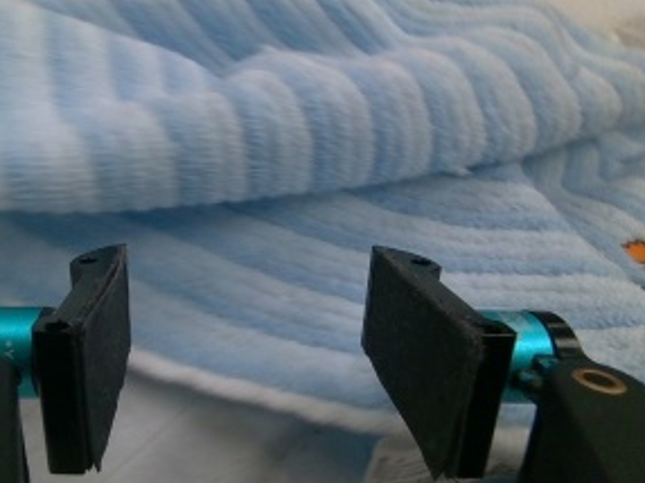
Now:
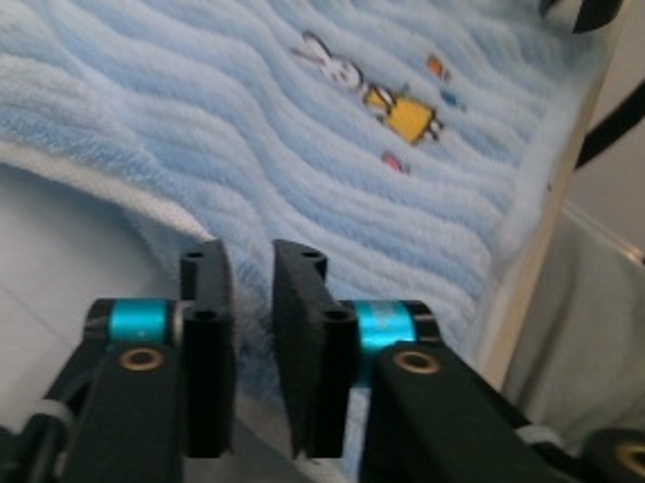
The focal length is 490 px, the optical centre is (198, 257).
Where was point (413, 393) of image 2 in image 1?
on the gripper
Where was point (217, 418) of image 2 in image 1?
on the gripper
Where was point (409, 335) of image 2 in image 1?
on the gripper
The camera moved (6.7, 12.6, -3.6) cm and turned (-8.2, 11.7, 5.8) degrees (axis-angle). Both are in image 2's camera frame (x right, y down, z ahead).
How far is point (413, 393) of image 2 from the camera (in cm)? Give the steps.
Match in image 1: it moves with the camera, so can't triangulate
Estimated depth ≈ 6.1 cm
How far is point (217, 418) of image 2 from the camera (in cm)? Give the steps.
Match in image 1: it moves with the camera, so can't triangulate
Estimated depth ≈ 7.7 cm
